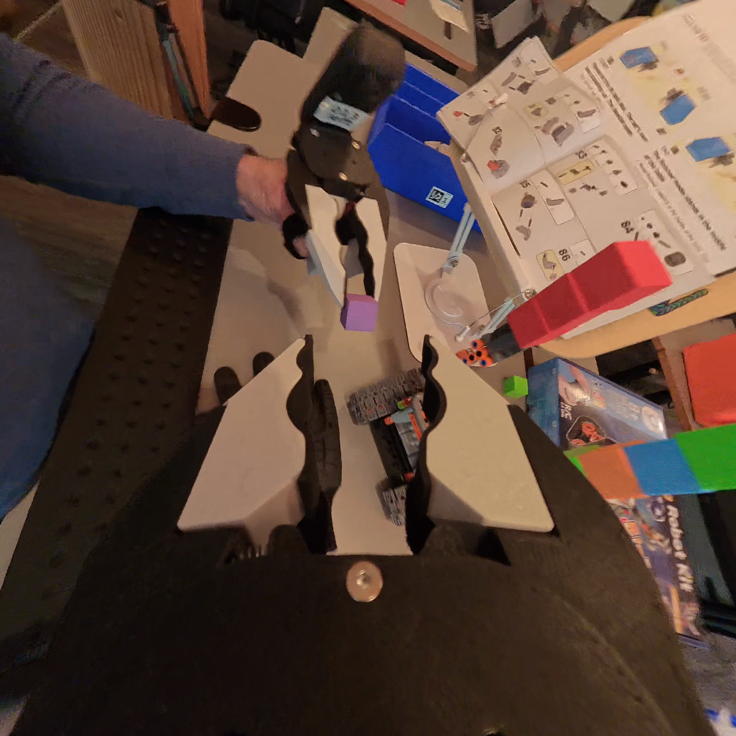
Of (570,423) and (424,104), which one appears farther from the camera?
(424,104)

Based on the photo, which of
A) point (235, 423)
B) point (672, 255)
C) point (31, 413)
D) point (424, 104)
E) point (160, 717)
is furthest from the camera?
point (424, 104)

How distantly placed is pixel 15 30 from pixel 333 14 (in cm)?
172.0

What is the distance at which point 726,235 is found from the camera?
27.0 centimetres

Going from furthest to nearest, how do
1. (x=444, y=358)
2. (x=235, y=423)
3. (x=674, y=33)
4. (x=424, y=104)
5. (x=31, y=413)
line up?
(x=424, y=104), (x=674, y=33), (x=31, y=413), (x=444, y=358), (x=235, y=423)

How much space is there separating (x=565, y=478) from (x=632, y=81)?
469 millimetres

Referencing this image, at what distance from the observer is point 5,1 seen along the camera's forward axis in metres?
1.56

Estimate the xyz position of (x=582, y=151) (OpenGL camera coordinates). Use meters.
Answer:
(0.226, 0.228, -0.324)

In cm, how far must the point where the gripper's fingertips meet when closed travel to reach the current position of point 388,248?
41.5

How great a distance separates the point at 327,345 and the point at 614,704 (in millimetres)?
391

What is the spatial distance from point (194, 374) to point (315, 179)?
0.23 meters

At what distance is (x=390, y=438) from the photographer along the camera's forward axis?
35.9 cm

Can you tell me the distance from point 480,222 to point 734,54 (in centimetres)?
26.4

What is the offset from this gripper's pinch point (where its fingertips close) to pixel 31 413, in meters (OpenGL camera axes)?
(-0.255, -0.050, -0.081)

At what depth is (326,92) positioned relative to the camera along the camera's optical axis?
233mm

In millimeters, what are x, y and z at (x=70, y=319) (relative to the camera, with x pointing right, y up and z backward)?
(-262, 43, -273)

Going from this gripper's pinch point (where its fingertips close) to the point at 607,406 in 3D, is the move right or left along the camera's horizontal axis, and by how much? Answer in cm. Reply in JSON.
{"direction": "right", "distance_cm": 36.6}

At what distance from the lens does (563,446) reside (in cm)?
41.2

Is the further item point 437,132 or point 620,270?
point 437,132

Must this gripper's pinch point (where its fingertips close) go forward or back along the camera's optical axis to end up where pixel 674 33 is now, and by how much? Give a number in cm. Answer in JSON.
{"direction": "forward", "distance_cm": 16.3}

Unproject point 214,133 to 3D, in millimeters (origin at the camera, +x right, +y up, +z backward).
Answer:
(-239, 365, -481)

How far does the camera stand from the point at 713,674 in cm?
168.0

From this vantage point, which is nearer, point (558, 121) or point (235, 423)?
point (235, 423)

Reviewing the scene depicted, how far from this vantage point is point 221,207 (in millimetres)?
329

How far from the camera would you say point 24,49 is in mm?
264

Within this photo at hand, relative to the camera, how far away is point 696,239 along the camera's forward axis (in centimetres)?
27.9

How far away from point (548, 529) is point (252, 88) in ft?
2.48
